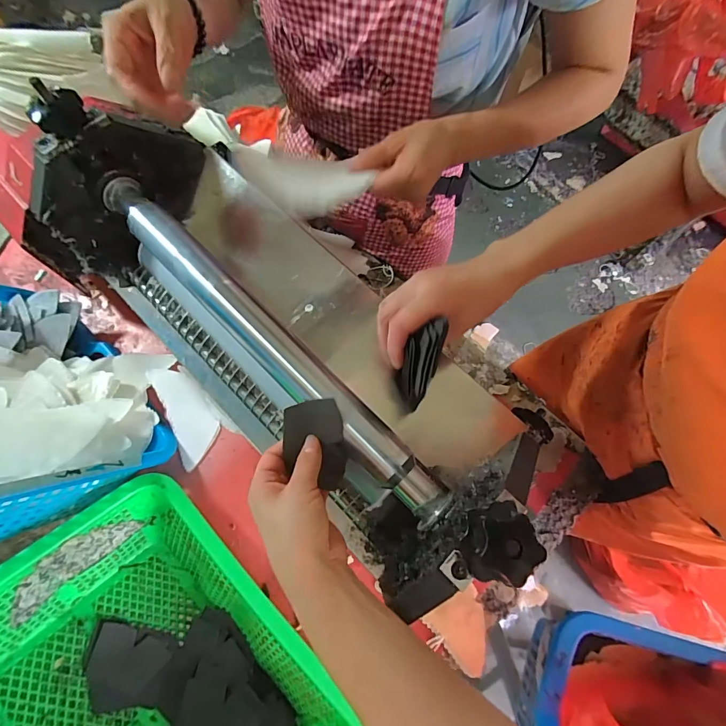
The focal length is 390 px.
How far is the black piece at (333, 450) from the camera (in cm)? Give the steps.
Endpoints: (325, 398), (325, 491)
Actual size ≈ 8.3 cm
Apparent size = 491 - 398 = 93 px
Depth = focal length × actual size / apparent size = 390 × 8.3 / 93 = 34.8 cm
